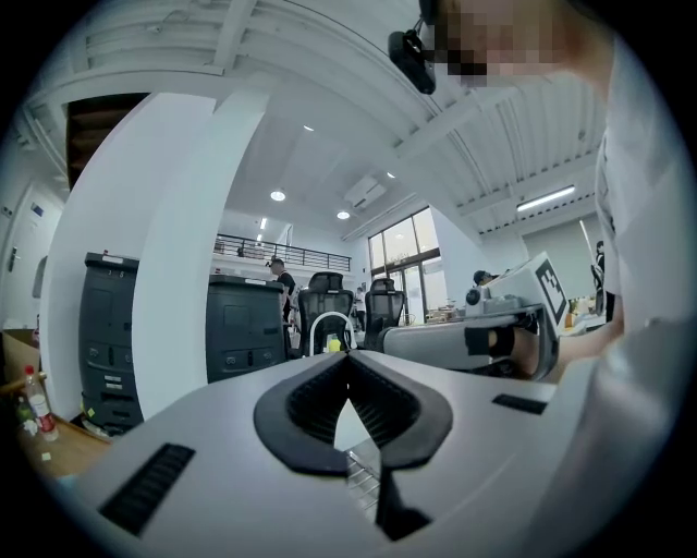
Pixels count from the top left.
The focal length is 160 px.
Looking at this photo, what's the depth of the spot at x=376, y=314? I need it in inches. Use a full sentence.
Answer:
From the lens, the spot at x=376, y=314 is about 61.7 in away.
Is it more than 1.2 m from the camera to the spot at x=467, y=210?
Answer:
yep
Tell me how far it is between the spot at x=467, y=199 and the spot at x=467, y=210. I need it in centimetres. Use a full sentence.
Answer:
The vector from the spot at x=467, y=199 to the spot at x=467, y=210 has a length of 23.3 cm.
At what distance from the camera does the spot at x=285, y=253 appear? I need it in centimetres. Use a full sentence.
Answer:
The z-distance from the camera to the spot at x=285, y=253 is 661.6 cm.
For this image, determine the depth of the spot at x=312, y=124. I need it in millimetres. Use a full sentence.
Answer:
The spot at x=312, y=124 has a depth from the camera of 1158 mm.
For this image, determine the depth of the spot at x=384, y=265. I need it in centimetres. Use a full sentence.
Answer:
Measured from the camera, the spot at x=384, y=265 is 695.2 cm away.
